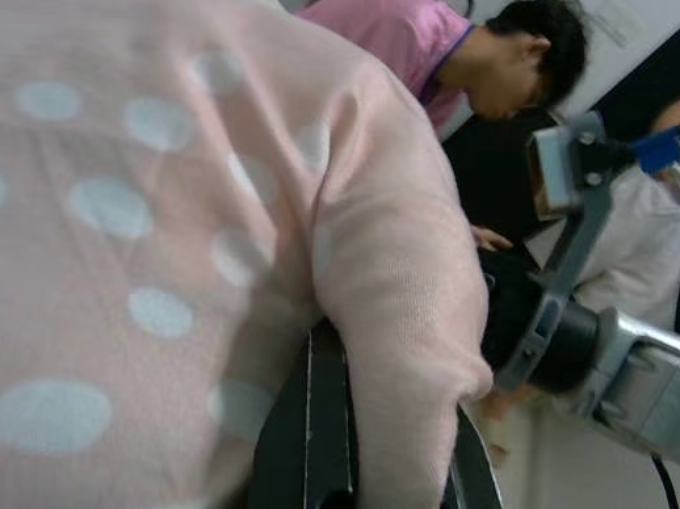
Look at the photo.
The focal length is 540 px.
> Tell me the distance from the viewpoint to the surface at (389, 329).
3.0 inches
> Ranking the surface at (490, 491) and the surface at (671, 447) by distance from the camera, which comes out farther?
The surface at (671, 447)
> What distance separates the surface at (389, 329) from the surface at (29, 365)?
1.9 inches
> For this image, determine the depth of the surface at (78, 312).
3.0 inches
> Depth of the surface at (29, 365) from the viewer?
2.7 inches
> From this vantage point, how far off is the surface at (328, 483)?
2.4 inches
